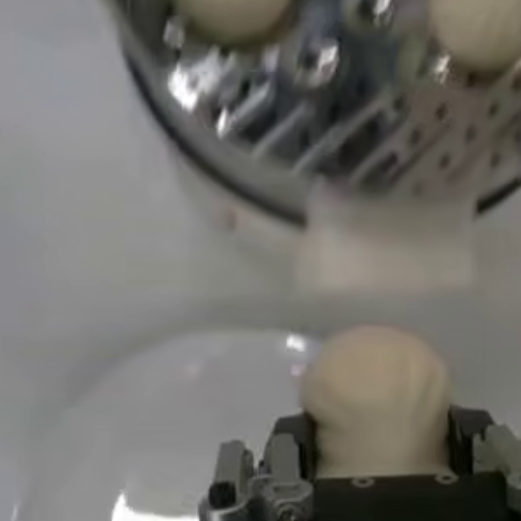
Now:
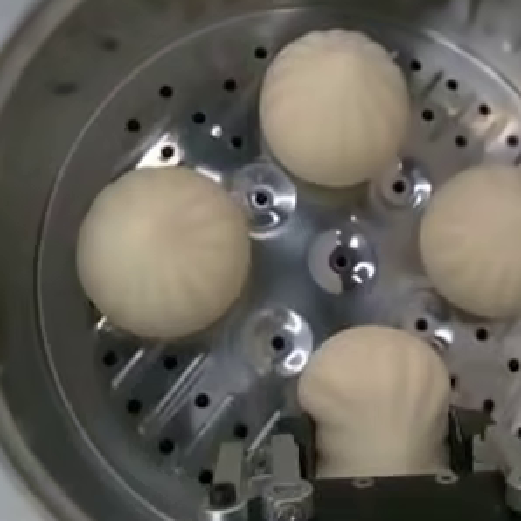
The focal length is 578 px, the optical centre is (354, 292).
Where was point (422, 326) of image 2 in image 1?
[426, 70]
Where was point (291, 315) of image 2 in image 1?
[323, 45]
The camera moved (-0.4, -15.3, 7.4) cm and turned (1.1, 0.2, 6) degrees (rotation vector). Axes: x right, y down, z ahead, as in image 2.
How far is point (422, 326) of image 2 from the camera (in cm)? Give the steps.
Same point in image 1: (426, 70)
Lens distortion: small
With the camera's turn undone = (426, 70) rotated by (-1.1, -0.2, -6) degrees = (401, 77)
Parallax in y = 77 - 326 = -249 px
Pixels from centre = 77 - 292 = -215 px
Depth = (focal length * move down - pixels from centre * move ahead) / parallax = (578 * (-15.3) - (-215) * 7.4) / (-249) = (-8843.4 - (-1591)) / (-249) = -7252.4 / (-249) = 29.1 cm
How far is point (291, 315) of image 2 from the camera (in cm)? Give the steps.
Same point in image 1: (323, 45)
Lens distortion: small
With the camera's turn undone = (323, 45) rotated by (-1.1, -0.2, -6) degrees = (296, 63)
Parallax in y = 63 - 315 = -252 px
Pixels from centre = 63 - 292 = -229 px
Depth = (focal length * move down - pixels from centre * move ahead) / parallax = (578 * (-15.3) - (-229) * 7.4) / (-252) = (-8843.4 - (-1694.6)) / (-252) = -7148.8 / (-252) = 28.4 cm
